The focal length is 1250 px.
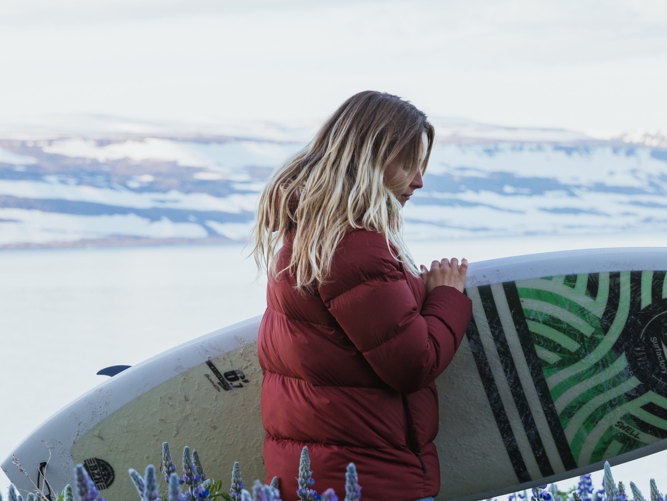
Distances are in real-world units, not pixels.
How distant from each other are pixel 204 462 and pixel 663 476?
231 inches

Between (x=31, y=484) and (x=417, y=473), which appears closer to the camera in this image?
(x=417, y=473)

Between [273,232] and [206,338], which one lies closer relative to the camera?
[273,232]

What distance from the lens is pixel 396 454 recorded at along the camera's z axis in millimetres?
3620

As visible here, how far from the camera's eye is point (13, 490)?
4075 millimetres

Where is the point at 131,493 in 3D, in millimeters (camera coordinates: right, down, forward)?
(-834, 1002, 5172)

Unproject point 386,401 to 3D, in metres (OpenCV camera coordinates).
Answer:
(0.16, 0.44, 3.61)

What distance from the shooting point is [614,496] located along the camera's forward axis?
152 inches

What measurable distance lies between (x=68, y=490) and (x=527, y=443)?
170cm

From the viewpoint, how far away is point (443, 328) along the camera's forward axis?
3.62 m

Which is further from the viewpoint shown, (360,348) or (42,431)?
(42,431)

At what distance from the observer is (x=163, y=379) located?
202 inches

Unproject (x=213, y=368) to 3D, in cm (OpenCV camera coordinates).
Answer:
(-48, 48, 508)

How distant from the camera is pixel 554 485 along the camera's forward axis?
474 centimetres

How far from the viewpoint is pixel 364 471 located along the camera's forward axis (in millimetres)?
3569

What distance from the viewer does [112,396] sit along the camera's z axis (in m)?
5.23

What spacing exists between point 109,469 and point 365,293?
2.19 meters

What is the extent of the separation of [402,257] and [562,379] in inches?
53.6

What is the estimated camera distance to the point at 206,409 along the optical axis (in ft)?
16.6

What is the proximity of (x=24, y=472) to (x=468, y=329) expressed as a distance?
168 cm

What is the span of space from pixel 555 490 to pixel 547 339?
575 millimetres
